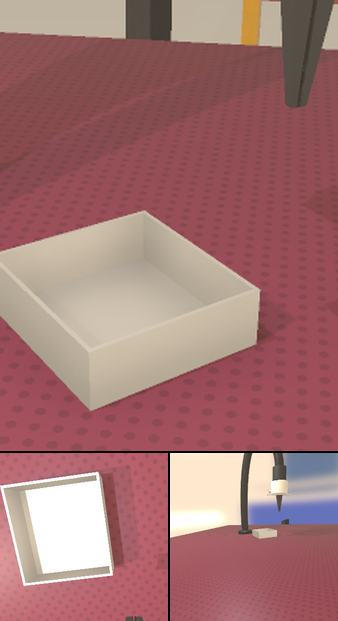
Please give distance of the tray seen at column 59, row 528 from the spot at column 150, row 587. 13.8 cm
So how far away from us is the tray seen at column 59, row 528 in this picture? 24.0 cm
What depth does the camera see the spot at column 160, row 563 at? 22.3 cm
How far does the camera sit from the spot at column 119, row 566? 23.4 cm
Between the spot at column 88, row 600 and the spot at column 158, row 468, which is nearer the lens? the spot at column 158, row 468
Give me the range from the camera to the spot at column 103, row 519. 19.6 cm
